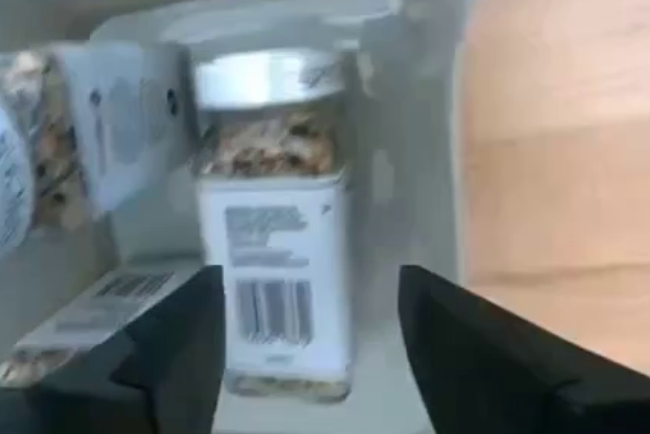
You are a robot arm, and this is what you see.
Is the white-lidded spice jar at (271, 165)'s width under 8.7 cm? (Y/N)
Y
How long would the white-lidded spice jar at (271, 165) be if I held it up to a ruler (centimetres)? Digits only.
9.9
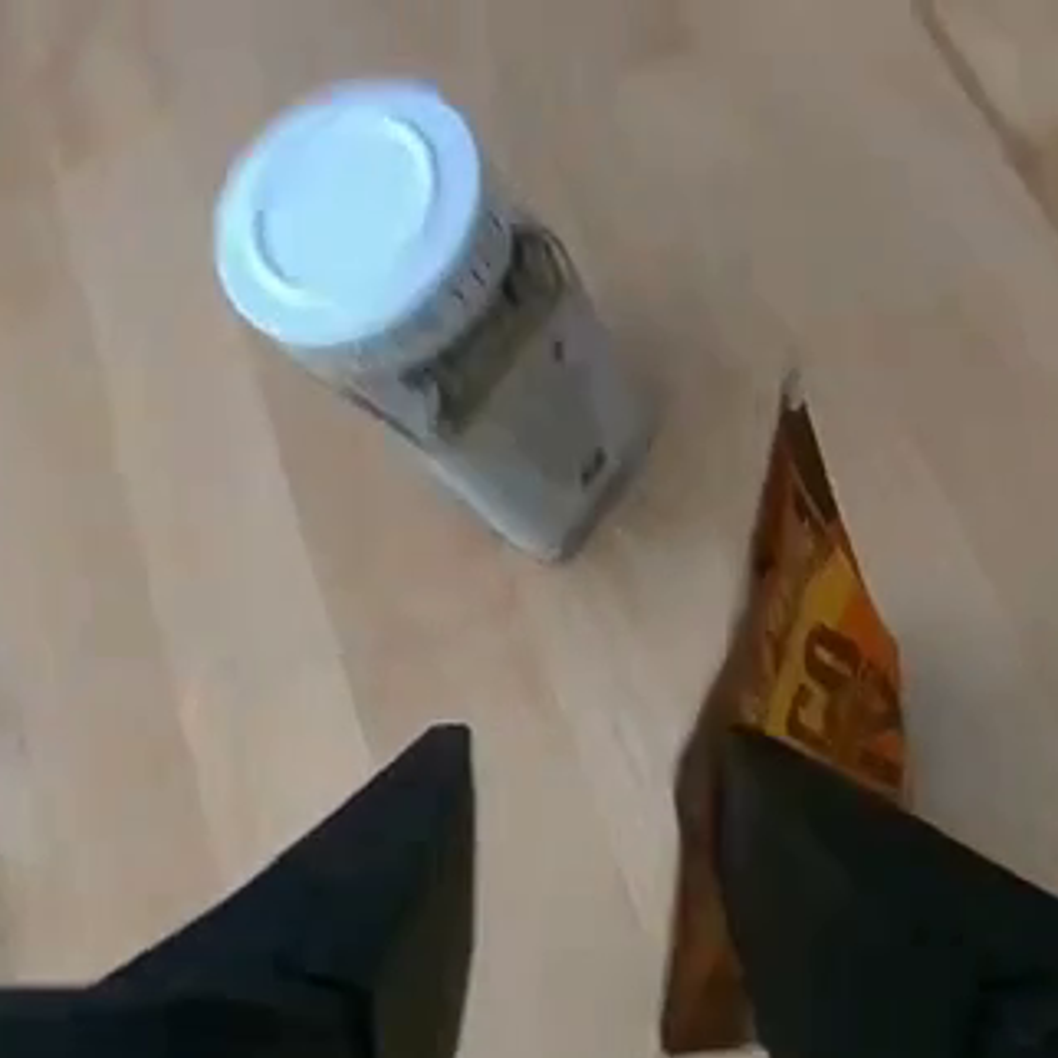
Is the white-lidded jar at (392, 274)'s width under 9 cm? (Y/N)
Y
